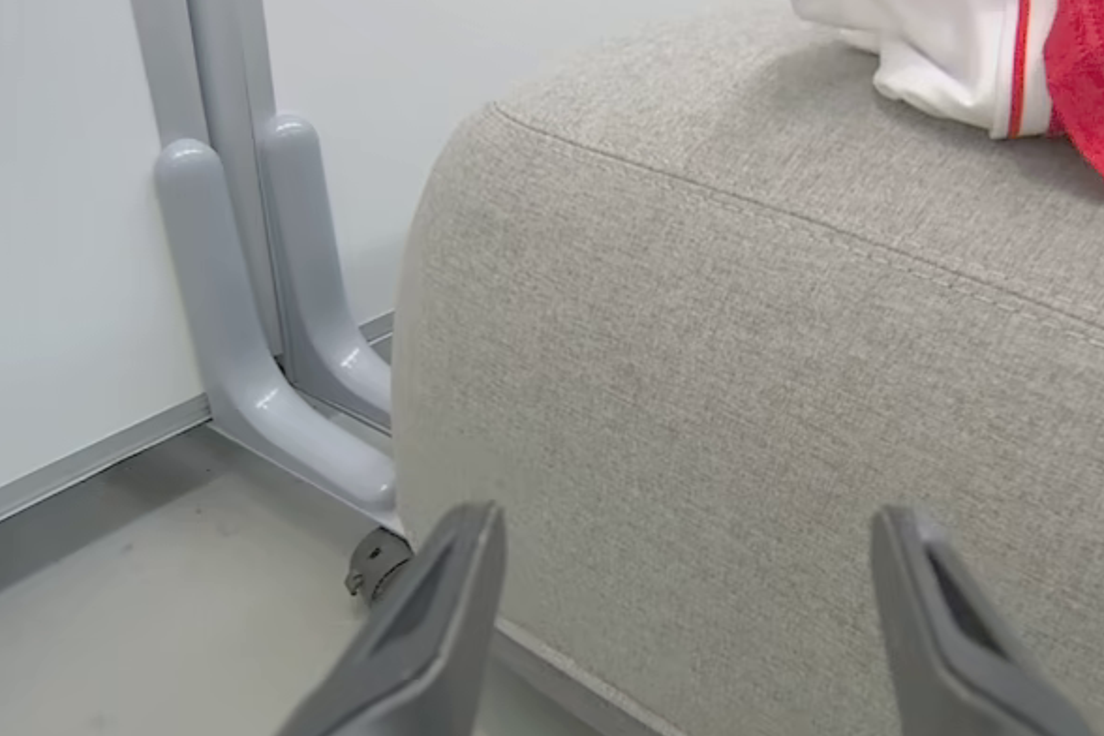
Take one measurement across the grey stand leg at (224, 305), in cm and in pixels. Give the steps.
Physical size ≈ 19.8 cm
Endpoints: (156, 184), (331, 495)
Size in the image = √((331 − 156)² + (495 − 184)²) = 357 px
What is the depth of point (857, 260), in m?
0.27
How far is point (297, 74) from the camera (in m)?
0.55
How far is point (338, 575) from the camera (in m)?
0.58
